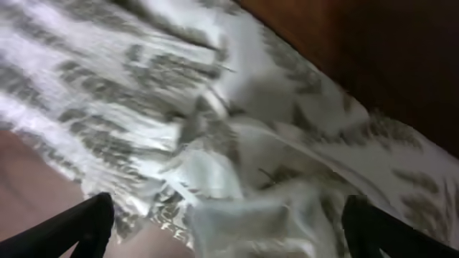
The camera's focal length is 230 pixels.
How far do the arm's fingertips sit from the thin fabric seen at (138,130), in millimetres? No need to be exact. Write numbers in words.

One hundred thirteen millimetres

